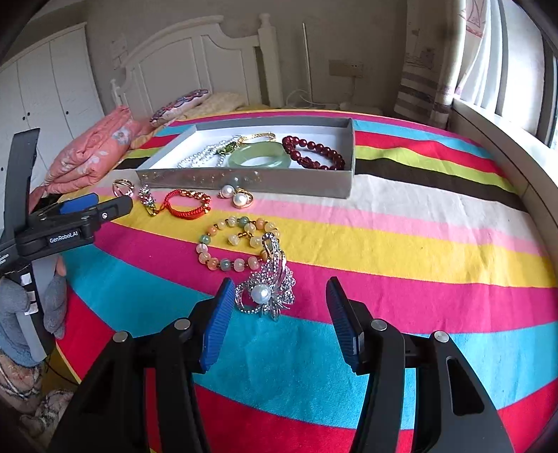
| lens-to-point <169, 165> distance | 31.8 centimetres. |
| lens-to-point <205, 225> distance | 20.6 centimetres. |
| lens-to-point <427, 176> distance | 22.7 centimetres. |
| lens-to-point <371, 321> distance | 7.5 centimetres. |
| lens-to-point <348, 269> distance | 15.3 centimetres. |
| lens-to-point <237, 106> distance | 106.8 centimetres. |
